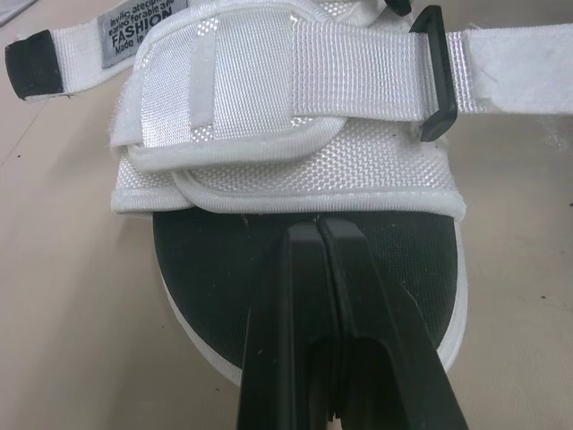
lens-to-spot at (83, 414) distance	10.7 centimetres
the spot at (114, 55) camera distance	13.1 centimetres
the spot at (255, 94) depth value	9.7 centimetres
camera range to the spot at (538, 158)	12.1 centimetres
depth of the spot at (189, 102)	10.3 centimetres
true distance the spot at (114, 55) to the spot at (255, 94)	7.1 centimetres
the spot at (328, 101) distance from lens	8.8 centimetres
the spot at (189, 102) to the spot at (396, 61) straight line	5.9 centimetres
